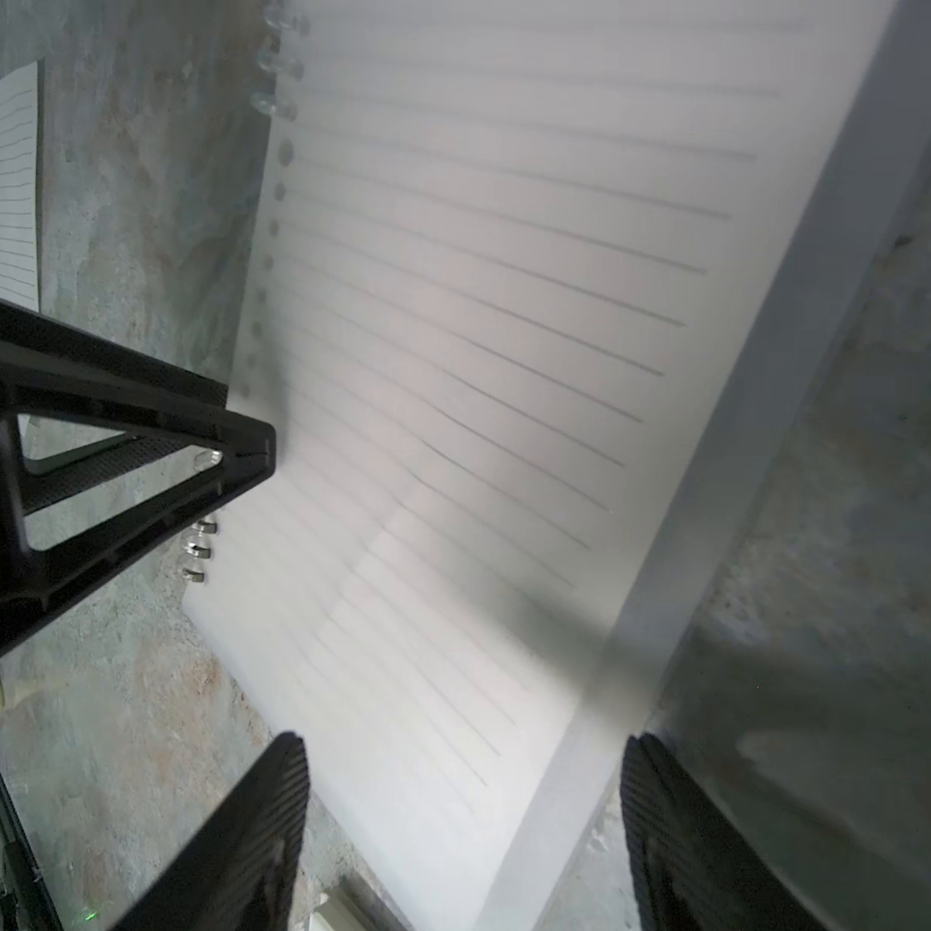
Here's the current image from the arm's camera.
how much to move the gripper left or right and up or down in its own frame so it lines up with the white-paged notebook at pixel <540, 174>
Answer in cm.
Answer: Move 1.6 cm to the right and 8.9 cm up.
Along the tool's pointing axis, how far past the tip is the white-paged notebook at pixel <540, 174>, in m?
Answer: 0.059 m in the pointing direction.
